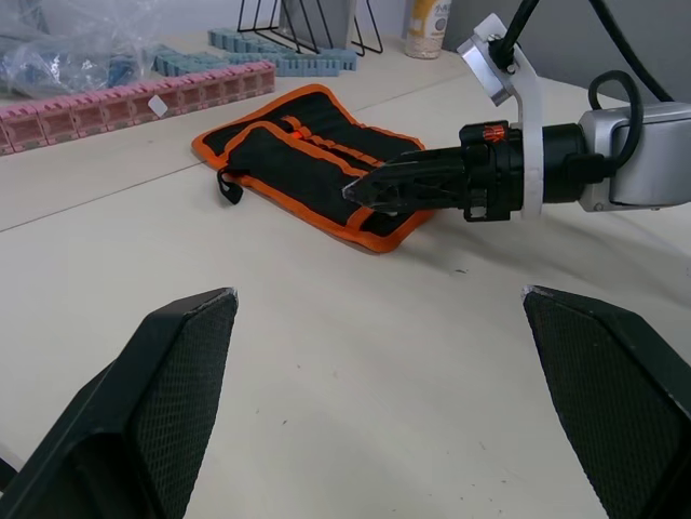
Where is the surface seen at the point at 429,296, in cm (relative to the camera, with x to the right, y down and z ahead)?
(4.7, 2.1, 23.4)

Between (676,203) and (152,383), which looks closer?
(152,383)

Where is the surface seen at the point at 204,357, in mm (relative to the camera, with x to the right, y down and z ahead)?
(-26, 19, 80)

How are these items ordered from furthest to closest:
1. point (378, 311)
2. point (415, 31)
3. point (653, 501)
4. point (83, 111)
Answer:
point (415, 31), point (83, 111), point (378, 311), point (653, 501)

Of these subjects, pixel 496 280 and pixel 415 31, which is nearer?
pixel 496 280

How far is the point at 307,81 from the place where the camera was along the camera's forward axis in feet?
1.711

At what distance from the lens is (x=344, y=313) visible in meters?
0.219

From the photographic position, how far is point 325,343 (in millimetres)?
201

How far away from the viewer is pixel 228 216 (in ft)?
0.915

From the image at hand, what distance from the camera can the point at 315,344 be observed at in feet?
0.656

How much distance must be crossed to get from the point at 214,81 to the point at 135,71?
8.6cm

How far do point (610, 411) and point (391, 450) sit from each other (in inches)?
4.22

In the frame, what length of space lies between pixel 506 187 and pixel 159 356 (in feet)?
0.728

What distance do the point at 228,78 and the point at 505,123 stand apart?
0.993 feet

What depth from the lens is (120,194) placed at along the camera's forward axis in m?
0.290

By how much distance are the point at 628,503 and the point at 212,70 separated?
1.519ft

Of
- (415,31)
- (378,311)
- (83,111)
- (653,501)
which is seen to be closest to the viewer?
(653,501)

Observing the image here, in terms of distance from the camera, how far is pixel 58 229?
25.3 cm

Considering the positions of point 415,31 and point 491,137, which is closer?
point 491,137

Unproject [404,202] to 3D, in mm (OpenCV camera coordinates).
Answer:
(37, -34, 263)

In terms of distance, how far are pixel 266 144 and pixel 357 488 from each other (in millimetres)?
269

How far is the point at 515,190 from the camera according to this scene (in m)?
0.242

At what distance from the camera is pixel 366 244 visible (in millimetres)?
267
